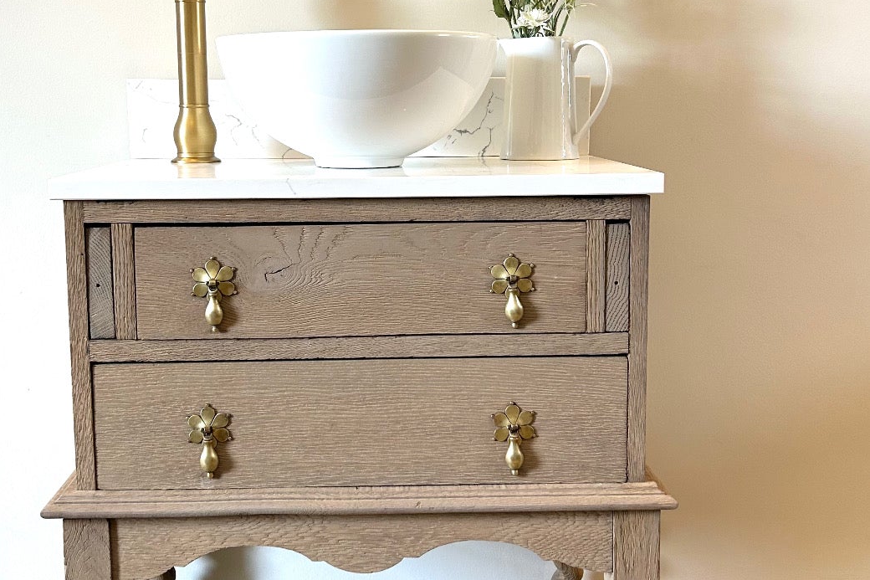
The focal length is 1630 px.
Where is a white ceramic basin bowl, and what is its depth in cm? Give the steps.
Location: (356, 87)
Edges: (232, 87), (482, 91)
Size in pixels = sqrt((482 - 232)**2 + (91 - 87)**2) = 250 px
True size ~ 25.5 cm
Distance = focal length * true size / size in pixels = 1630 * 25.5 / 250 = 166.3 cm
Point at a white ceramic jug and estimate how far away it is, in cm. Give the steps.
Location: (546, 96)
Edges: (545, 37), (548, 159)
Size in pixels = sqrt((548 - 545)**2 + (159 - 37)**2) = 122 px
True size ~ 14.1 cm
Distance = focal length * true size / size in pixels = 1630 * 14.1 / 122 = 188.4 cm
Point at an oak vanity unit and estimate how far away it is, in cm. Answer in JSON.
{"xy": [358, 451], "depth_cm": 167.6}
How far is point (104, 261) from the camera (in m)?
1.639
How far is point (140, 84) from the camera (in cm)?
201.8
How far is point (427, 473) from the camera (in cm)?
168.3
